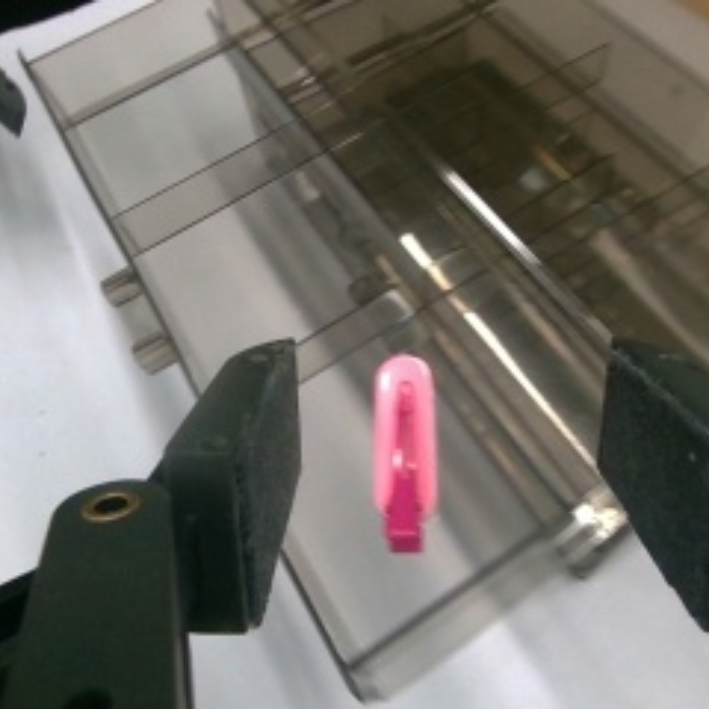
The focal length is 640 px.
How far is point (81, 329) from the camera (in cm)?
27.7
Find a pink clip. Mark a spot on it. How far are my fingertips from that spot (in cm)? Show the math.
Where the fingertips would meet: pixel (451, 391), depth: about 11.2 cm
Pink clip: pixel (403, 376), depth: about 17.0 cm
Forward = object depth - fingertip depth = 17.0 - 11.2 = 5.8 cm
Right of the fingertips: about -0.8 cm
Down from the fingertips: about -0.1 cm
Distance = sqrt(forward^2 + right^2 + down^2) = sqrt(5.8^2 + (-0.8)^2 + (-0.1)^2) = 5.9 cm
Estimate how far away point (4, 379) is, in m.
0.27
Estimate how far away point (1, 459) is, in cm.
24.9
